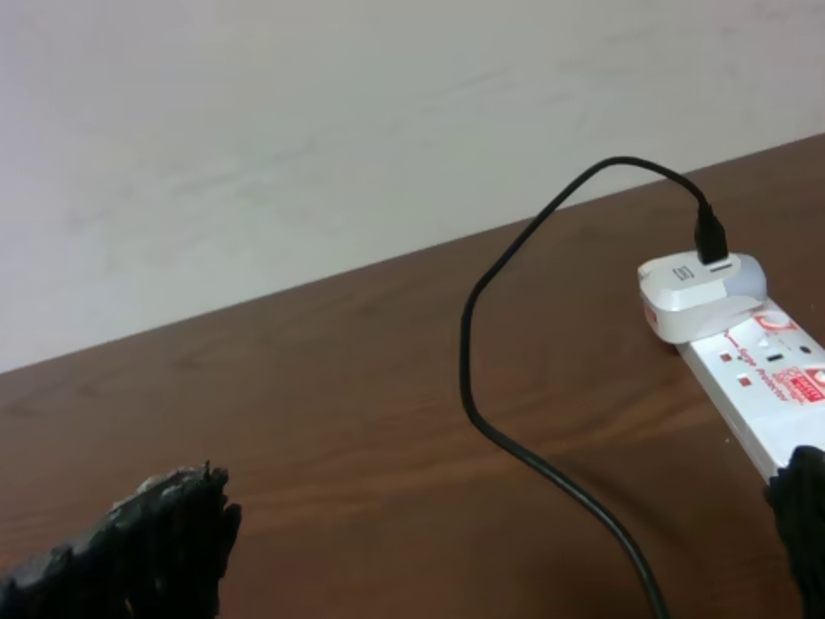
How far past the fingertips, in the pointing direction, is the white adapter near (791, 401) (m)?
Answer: The white adapter near (791, 401) is 0.15 metres ahead.
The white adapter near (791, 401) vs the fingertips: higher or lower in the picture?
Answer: The white adapter near (791, 401) is higher in the picture.
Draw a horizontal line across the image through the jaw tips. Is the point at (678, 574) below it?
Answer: Yes.
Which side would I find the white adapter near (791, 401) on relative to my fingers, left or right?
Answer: Confirmed: right.
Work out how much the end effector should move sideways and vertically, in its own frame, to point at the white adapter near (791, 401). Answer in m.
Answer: Move the gripper 0.15 metres to the right and 0.08 metres down.
